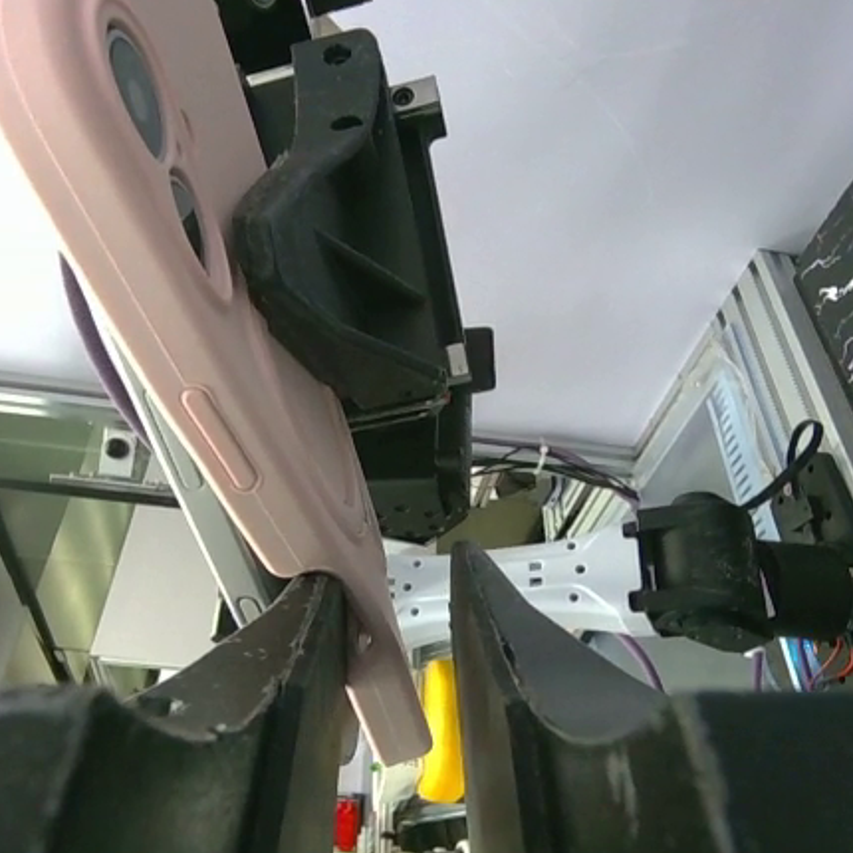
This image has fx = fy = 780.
Input: Camera distance of the pink case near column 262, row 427?
(A) 51 millimetres (B) 107 millimetres (C) 24 millimetres
Output: B
Input: The pink case is to the right of the end effector, true?
(A) No (B) Yes
Output: A
